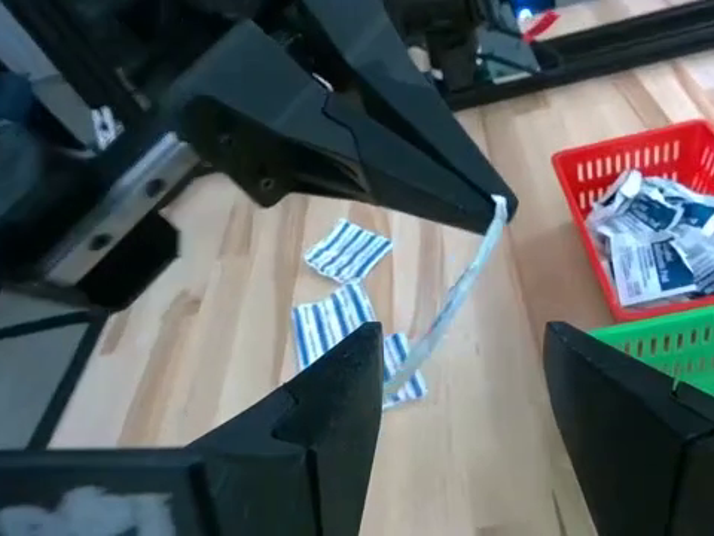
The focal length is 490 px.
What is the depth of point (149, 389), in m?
0.376
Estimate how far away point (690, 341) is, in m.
0.258
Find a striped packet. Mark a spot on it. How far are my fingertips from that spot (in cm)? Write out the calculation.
Where the fingertips would meet: pixel (476, 347), depth ~ 10.9 cm
Striped packet: pixel (344, 258), depth ~ 42.0 cm
Forward = object depth - fingertip depth = 42.0 - 10.9 = 31.1 cm
Right of the fingertips ~ -8.4 cm
Down from the fingertips ~ -2.4 cm
Straight-line distance = sqrt(forward**2 + right**2 + down**2) = sqrt(31.1**2 + (-8.4)**2 + (-2.4)**2) = 32.3 cm
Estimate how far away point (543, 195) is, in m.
0.414
